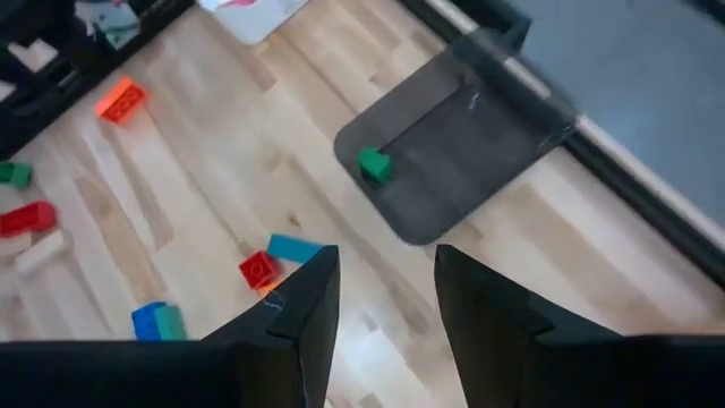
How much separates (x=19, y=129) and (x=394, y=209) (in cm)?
55.2

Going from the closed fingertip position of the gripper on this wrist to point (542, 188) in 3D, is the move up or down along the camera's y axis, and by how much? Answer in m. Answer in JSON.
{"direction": "up", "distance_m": 0.034}

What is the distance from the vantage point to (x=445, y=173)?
410mm

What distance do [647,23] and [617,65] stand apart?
0.193 m

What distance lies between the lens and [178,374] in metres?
0.034

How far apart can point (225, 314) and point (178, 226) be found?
130mm

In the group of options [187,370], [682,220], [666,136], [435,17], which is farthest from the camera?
[666,136]

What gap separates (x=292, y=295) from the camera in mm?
73

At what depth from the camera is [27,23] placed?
0.430 m

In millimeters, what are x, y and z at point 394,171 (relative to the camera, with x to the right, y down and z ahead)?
(38, -36, 422)

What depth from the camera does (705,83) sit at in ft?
3.852

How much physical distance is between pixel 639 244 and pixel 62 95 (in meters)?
0.750

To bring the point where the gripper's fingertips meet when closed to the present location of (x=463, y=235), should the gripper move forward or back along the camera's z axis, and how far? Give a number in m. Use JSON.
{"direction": "forward", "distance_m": 0.284}

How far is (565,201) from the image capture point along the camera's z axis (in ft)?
1.249

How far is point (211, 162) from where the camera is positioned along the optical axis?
1.550 ft

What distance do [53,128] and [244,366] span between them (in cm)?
68.1

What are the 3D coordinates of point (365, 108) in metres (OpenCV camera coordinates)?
(0.005, -0.115, 0.449)

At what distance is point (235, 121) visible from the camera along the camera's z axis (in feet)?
1.575

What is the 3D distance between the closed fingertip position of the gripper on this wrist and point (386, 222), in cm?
30.1

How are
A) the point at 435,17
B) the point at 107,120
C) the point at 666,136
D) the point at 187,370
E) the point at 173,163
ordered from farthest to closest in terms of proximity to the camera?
the point at 666,136 > the point at 107,120 > the point at 173,163 > the point at 435,17 > the point at 187,370

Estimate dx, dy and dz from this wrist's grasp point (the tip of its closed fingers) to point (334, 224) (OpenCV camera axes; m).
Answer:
(-0.041, 0.006, 0.313)

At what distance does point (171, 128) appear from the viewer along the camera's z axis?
0.497m

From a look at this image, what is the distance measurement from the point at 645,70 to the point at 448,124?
121.5 centimetres

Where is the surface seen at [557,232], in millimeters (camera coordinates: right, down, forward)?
(201, 31, 375)

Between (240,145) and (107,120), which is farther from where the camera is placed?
(107,120)

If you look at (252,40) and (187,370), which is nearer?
(187,370)

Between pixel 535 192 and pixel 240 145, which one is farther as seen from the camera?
pixel 240 145
